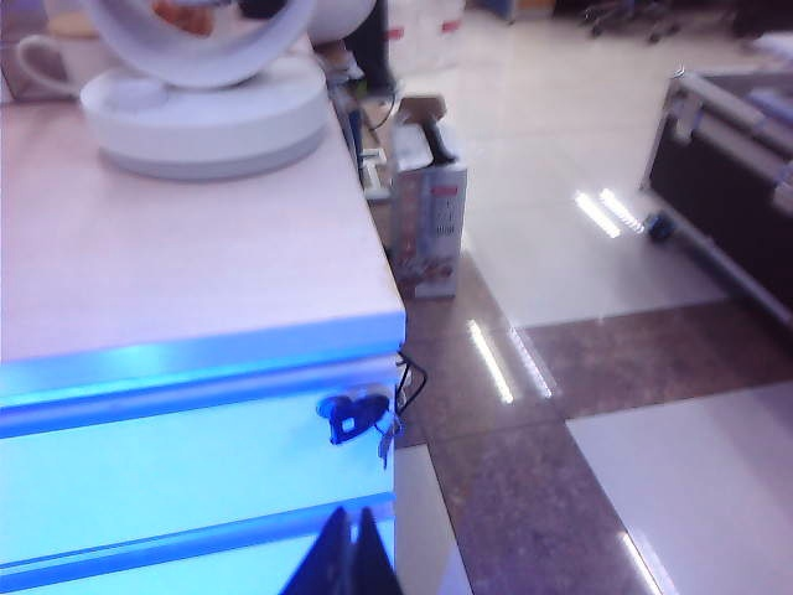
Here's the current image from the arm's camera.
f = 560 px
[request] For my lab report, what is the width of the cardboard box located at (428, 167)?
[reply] The cardboard box located at (428, 167) is approximately 0.18 meters in width.
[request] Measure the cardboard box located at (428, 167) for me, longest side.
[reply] In real life, the cardboard box located at (428, 167) is about 0.53 meters long.
